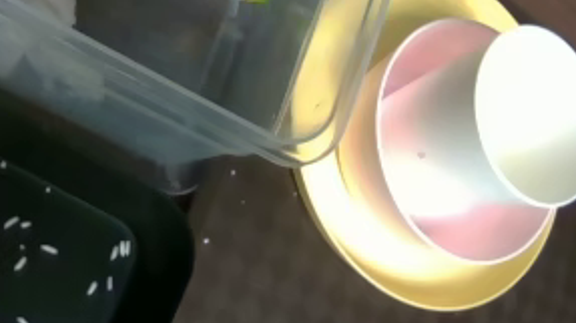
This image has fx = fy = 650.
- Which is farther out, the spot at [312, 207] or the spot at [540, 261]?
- I'd go with the spot at [540, 261].
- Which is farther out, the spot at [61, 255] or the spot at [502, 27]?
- I'd go with the spot at [502, 27].
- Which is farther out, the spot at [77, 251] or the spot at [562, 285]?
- I'd go with the spot at [562, 285].
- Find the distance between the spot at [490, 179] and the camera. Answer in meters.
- That's 0.289 metres.
